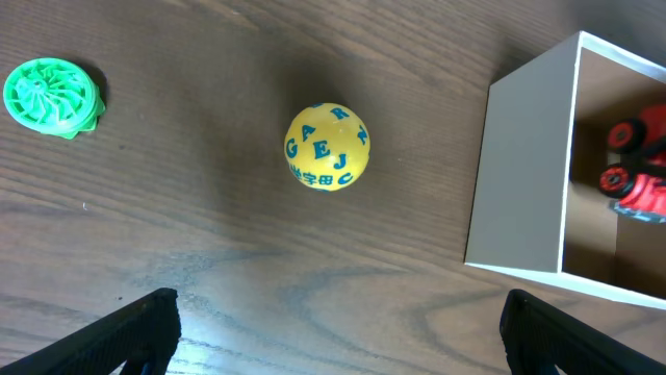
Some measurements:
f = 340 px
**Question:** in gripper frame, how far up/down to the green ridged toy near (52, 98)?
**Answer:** Up: 3 cm

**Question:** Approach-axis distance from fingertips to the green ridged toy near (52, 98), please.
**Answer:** Around 16 cm

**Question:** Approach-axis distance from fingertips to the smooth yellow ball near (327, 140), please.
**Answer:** Around 15 cm

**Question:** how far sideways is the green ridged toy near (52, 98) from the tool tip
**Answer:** Left: 19 cm

